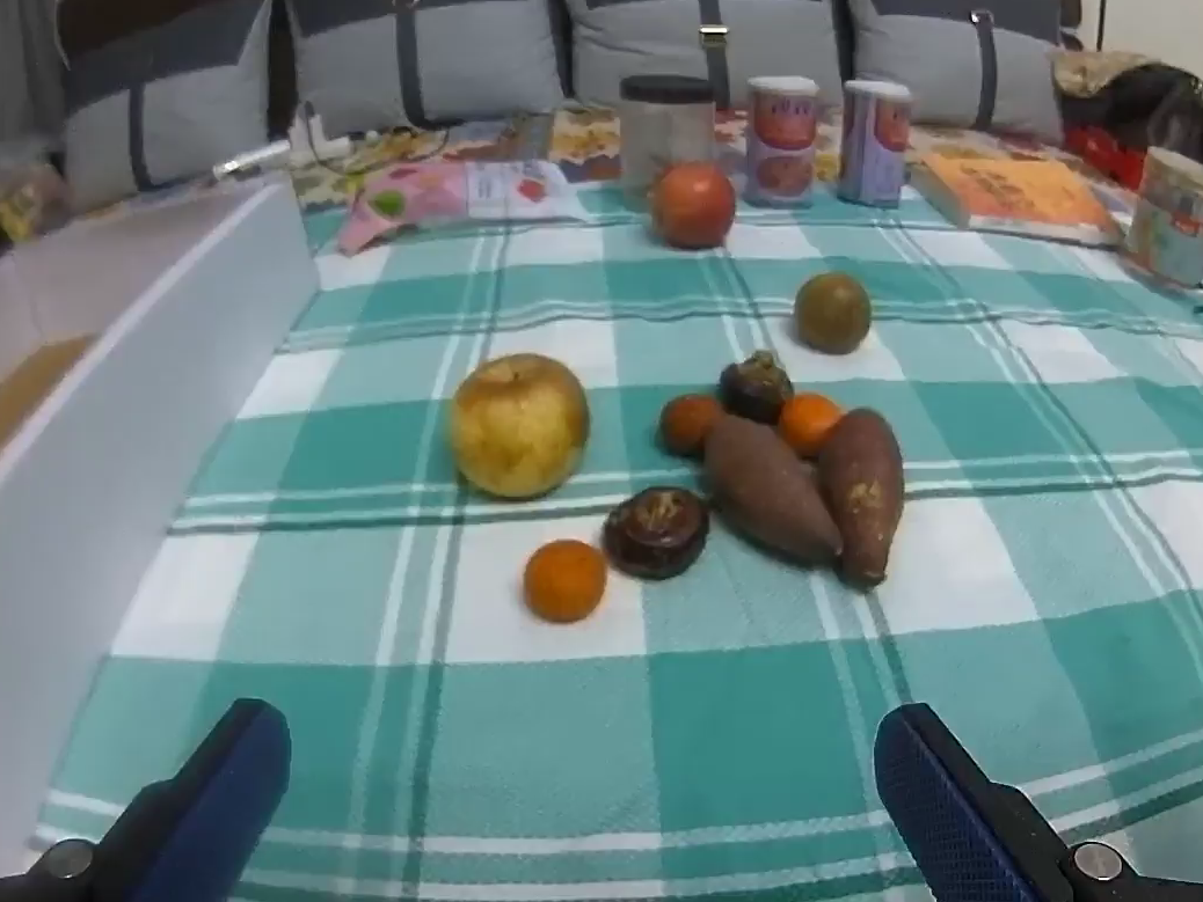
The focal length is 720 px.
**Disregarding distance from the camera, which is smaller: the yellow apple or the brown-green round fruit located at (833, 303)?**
the brown-green round fruit

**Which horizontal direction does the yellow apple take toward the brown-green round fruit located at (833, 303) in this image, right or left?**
right

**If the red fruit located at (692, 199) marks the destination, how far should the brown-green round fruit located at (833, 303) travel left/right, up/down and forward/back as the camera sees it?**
0.064 m left, 0.109 m up, 0.106 m forward

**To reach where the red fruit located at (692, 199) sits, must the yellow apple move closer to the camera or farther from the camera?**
farther

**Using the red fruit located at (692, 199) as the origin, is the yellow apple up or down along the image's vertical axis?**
down

